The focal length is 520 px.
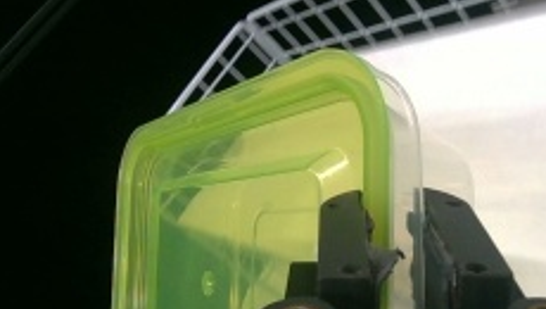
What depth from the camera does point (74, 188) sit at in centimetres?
116.8

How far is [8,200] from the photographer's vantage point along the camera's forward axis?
1109 mm

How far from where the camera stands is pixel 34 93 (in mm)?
1114

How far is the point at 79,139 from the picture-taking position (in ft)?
3.819

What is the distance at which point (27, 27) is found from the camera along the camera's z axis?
3.596 ft

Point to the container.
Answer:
(224, 276)

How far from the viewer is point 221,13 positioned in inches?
50.33

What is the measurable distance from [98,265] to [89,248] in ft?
0.144

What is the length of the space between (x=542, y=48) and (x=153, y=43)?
109.2cm

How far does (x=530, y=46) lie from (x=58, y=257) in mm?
1138

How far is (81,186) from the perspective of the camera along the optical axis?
3.852 ft

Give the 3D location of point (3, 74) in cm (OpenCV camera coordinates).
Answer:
(-50.7, -14.8, 108.2)

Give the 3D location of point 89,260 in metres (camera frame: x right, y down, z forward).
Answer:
(-0.402, 0.237, 1.193)

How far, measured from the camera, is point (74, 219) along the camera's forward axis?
1173 millimetres
